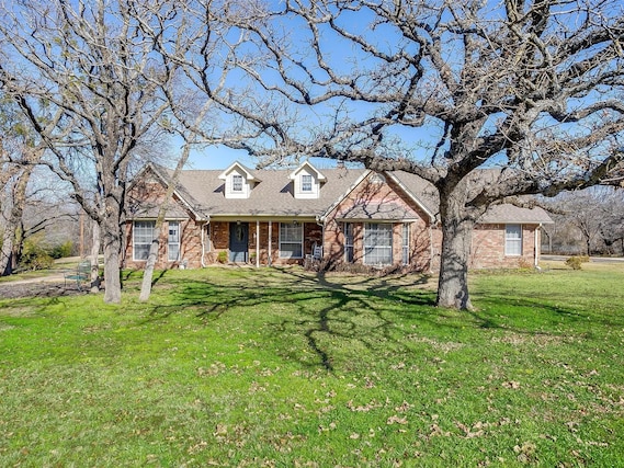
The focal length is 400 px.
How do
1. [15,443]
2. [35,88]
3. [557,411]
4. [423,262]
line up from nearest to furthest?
[15,443], [557,411], [35,88], [423,262]

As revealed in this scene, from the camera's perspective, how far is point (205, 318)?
9.70 metres

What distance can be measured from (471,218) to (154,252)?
9.09 metres

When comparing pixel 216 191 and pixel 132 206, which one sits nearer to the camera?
pixel 132 206

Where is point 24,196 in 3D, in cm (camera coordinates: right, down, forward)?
(-1263, -163, 1718)

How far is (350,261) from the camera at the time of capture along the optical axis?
2006 centimetres

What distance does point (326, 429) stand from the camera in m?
4.39

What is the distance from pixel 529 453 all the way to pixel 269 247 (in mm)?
18407

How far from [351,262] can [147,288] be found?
10678mm

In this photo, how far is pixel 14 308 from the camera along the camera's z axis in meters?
10.7

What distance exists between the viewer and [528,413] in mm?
4799

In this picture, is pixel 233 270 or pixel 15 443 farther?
pixel 233 270

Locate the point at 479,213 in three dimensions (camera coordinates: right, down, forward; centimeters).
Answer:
(430, -53, 1046)

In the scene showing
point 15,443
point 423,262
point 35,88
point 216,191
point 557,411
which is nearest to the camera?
point 15,443

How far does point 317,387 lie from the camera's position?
18.2ft

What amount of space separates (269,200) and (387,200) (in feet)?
22.1

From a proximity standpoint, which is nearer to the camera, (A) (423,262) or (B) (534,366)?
(B) (534,366)

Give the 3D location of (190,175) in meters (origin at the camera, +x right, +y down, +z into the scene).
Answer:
(-7.91, -3.76, 25.72)

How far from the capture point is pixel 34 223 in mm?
29105

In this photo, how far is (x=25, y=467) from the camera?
3635mm

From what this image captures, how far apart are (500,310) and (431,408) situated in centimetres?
669

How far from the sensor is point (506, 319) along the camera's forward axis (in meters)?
9.74

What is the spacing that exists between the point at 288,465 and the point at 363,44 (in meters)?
8.46
